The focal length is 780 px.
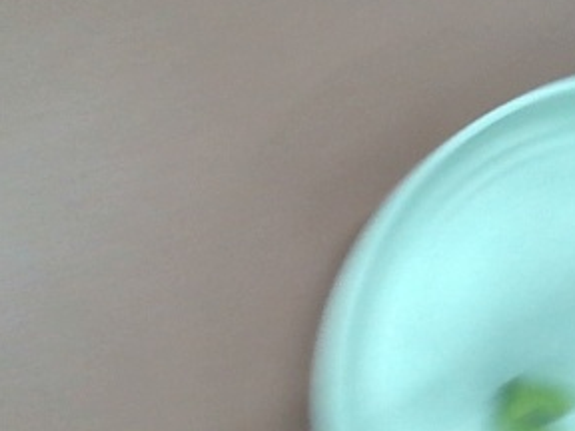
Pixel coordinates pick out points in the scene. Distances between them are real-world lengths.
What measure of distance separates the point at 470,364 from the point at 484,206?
5.2 cm

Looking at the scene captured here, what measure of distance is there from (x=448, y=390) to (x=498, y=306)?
3.2cm

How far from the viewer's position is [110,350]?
256mm

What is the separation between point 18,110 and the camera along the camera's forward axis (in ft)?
0.830

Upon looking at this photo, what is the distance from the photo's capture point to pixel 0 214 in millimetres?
255

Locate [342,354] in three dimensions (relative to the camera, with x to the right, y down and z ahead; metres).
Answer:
(0.017, 0.043, 0.235)

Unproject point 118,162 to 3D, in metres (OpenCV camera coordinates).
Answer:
(-0.051, -0.015, 0.253)

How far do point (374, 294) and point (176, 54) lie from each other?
9.4cm

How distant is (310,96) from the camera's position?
0.819 ft

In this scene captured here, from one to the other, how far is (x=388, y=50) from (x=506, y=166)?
52 mm

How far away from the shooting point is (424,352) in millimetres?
246

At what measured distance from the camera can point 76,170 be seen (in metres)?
0.253

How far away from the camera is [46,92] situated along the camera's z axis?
0.252 m

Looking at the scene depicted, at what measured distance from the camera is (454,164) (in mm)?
231

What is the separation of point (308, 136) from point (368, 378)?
3.10 inches

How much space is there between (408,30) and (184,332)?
119mm

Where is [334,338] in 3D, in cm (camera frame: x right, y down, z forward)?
(1.4, 3.7, 23.1)

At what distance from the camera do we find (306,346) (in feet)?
0.832
